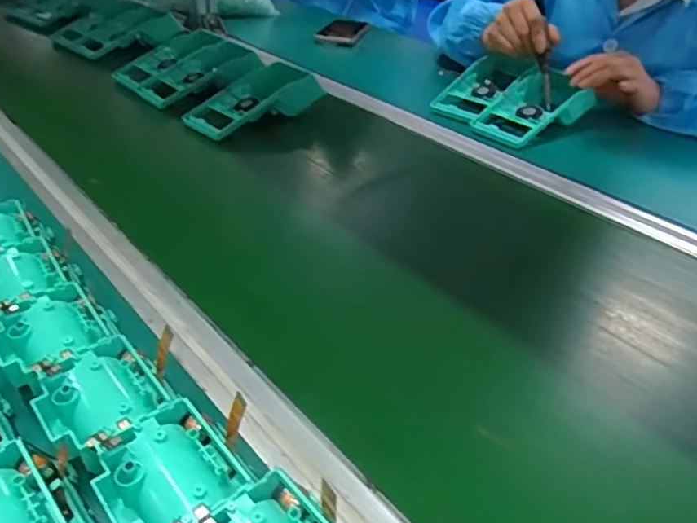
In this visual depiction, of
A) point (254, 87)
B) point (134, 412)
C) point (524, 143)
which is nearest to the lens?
point (134, 412)

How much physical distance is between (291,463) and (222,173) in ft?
3.238

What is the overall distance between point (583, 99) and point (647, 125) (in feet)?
0.383

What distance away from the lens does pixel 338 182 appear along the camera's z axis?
121.9 centimetres

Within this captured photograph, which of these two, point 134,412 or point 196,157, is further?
point 196,157

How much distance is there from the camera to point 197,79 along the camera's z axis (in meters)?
0.873

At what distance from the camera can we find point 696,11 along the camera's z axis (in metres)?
0.840

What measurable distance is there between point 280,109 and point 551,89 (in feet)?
1.227

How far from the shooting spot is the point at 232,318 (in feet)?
4.492

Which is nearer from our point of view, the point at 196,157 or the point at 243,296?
the point at 196,157

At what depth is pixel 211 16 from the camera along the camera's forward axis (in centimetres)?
112.5

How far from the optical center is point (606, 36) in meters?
0.915

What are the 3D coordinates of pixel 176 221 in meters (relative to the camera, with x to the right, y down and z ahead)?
(-0.362, -0.085, 1.263)

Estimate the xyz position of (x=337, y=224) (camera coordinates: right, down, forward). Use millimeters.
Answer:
(-23, -78, 1272)

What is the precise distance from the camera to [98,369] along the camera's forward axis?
0.369 m

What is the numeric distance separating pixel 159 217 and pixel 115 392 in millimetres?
927

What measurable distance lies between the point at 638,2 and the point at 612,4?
1.45 inches

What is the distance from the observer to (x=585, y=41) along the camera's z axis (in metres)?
0.937

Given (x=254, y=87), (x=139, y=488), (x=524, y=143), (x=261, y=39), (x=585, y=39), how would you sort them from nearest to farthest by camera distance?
(x=139, y=488)
(x=524, y=143)
(x=254, y=87)
(x=585, y=39)
(x=261, y=39)

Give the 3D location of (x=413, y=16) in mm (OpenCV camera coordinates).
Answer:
(171, -643, 1577)

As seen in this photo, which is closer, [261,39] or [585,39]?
[585,39]

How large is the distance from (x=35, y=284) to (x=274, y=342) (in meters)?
0.967

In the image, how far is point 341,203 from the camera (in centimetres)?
123.9
